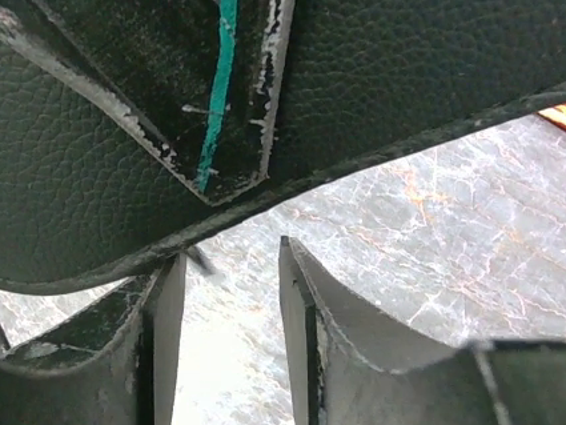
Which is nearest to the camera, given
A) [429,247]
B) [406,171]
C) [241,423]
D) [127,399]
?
[127,399]

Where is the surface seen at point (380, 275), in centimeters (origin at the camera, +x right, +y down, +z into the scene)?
(6.7, 4.3, 37.1)

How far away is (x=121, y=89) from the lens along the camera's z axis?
3.33 inches

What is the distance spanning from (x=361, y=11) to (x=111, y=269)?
0.08 m

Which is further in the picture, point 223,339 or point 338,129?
point 223,339

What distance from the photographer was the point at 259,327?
35.4 centimetres

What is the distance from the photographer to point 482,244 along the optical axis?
379 mm

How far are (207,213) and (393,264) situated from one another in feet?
0.90

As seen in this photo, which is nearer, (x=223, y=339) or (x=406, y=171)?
(x=223, y=339)

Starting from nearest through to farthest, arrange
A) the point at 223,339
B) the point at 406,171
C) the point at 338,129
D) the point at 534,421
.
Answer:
the point at 534,421, the point at 338,129, the point at 223,339, the point at 406,171

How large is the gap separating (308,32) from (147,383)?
70mm

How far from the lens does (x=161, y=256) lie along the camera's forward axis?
4.95 inches

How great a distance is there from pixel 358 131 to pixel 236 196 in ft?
0.10

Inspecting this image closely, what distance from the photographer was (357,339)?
0.08 metres

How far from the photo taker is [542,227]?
1.264ft

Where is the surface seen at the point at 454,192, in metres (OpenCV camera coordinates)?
(0.128, -0.016, 0.401)

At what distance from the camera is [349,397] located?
0.231 feet

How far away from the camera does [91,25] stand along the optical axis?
77 mm

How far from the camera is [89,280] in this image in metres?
0.13

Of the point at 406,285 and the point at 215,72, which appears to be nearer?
the point at 215,72

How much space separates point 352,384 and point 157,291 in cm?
5.1

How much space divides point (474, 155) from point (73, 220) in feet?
1.19

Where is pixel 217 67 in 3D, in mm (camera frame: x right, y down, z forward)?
(-11, -25, 86)
